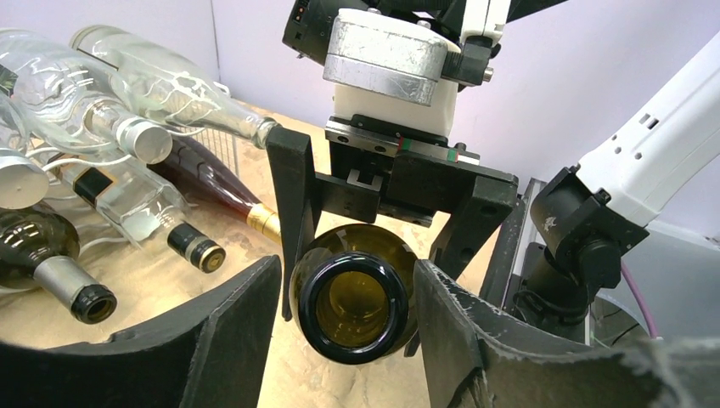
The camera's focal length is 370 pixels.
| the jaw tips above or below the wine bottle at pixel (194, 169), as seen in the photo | below |
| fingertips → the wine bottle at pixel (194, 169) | 36 centimeters |
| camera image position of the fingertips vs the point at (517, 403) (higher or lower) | higher |
